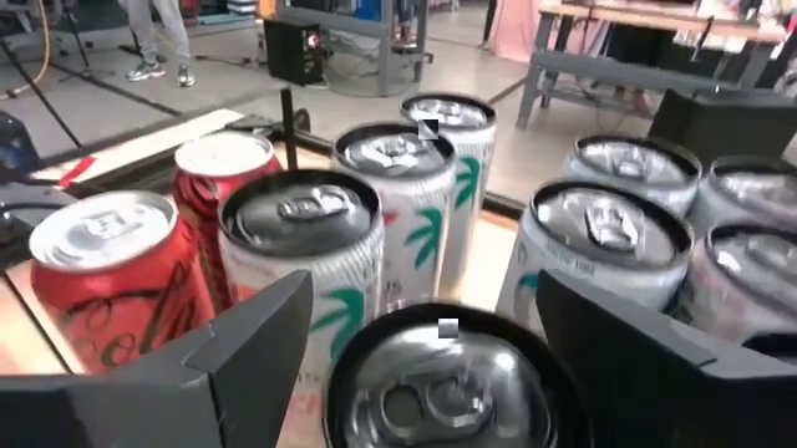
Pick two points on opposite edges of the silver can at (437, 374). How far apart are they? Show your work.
True size ≈ 5.2 cm
Opposite edges: (331, 374), (565, 374)
Size in pixels = 565 − 331 = 234 px
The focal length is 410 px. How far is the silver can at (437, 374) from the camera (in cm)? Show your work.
Distance = focal length × true size / size in pixels = 410 × 5.2 / 234 = 9.1 cm
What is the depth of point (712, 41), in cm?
224.2
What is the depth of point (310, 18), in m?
3.092
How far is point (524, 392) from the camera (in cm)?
8.6
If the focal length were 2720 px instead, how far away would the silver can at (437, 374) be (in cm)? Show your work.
Distance = focal length × true size / size in pixels = 2720 × 5.2 / 234 = 60.4 cm
